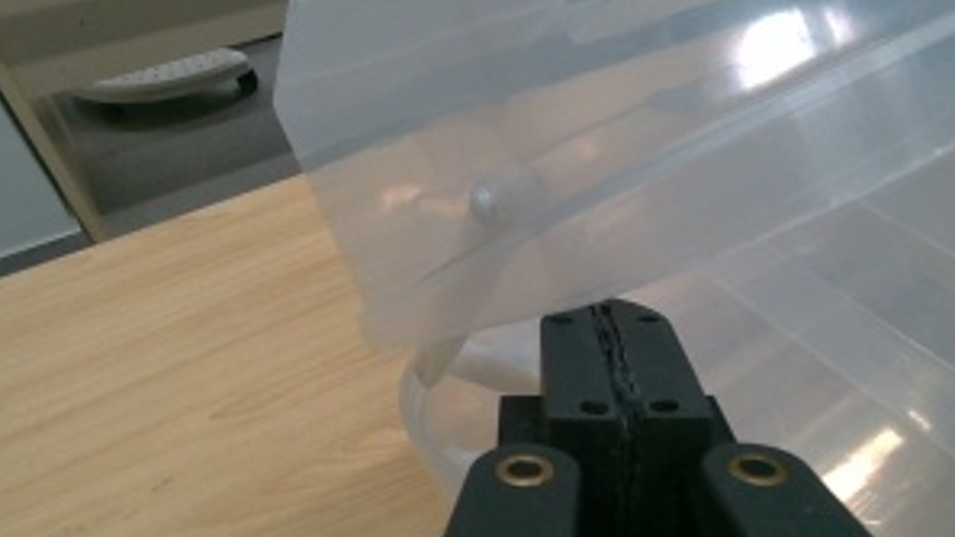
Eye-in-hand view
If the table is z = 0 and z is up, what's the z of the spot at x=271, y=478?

It's 0.0 cm up.

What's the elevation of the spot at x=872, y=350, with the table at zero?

Its height is 1.6 cm.

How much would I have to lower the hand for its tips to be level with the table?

The tips are 19.0 cm up.

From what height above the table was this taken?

The camera is at 27.6 cm.

